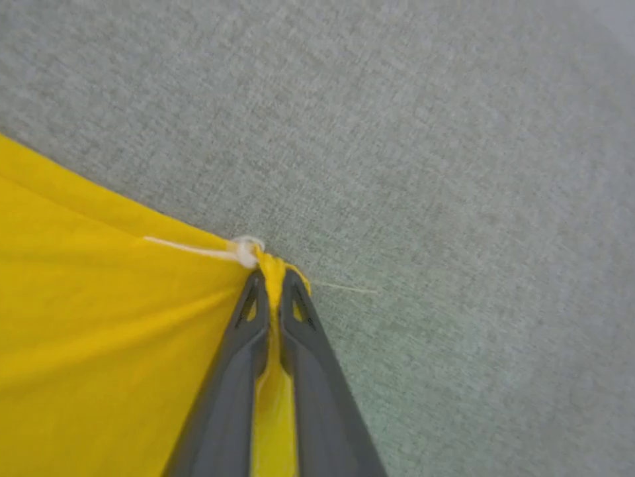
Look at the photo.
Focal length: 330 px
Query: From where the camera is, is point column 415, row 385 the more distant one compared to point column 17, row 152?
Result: Yep.
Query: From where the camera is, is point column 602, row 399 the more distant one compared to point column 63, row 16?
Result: Yep.
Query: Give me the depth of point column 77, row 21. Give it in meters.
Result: 0.077 meters.
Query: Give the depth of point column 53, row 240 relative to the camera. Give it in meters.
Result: 0.074 meters.
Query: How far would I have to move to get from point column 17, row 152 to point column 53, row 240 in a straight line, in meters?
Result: 0.023 meters.
